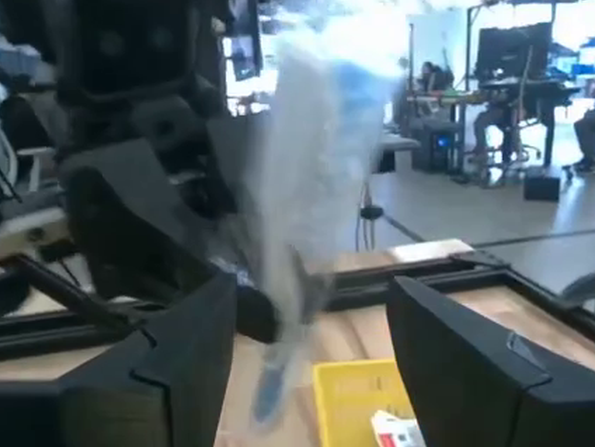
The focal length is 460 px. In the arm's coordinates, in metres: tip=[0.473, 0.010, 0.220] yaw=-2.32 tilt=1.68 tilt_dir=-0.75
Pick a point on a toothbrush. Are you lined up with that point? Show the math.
Toothbrush: pixel (271, 383)
Spot straight below the gripper: (322, 291)
Error right in the picture ≈ -0.014 m
Error up in the picture ≈ 0.013 m (as if seen from straight overhead; perspective puts the point's pixel below the landing spot)
Picture right, in the arm's axes = (cos(yaw), sin(yaw)) = (cos(-2.32), sin(-2.32)) = (-0.681, -0.732)
Picture up, in the arm's axes = (-sin(yaw), cos(yaw)) = (0.732, -0.681)
Move = error right * picture right + error up * picture up = -0.014 * (-0.681, -0.732) + 0.013 * (0.732, -0.681) = (0.019, 0.001) m
Goal = tip + move = (0.473, 0.010) + (0.019, 0.001) = (0.492, 0.011) m
Distance to move = sqrt(0.019^2 + 0.001^2) = 0.019 m
Lined up (within 0.02 m)? 0.019 < 0.02, so yes
